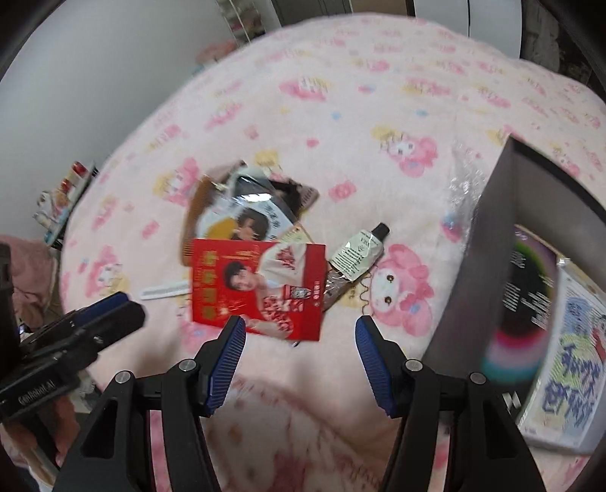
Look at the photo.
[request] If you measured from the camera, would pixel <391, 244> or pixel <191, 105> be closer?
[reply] pixel <391, 244>
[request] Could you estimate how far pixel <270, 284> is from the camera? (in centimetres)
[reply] 20.9 cm
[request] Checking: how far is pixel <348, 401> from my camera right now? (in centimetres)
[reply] 16.8 cm
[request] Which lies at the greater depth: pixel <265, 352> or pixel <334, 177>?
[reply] pixel <334, 177>
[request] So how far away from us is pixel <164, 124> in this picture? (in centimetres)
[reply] 44.7 cm
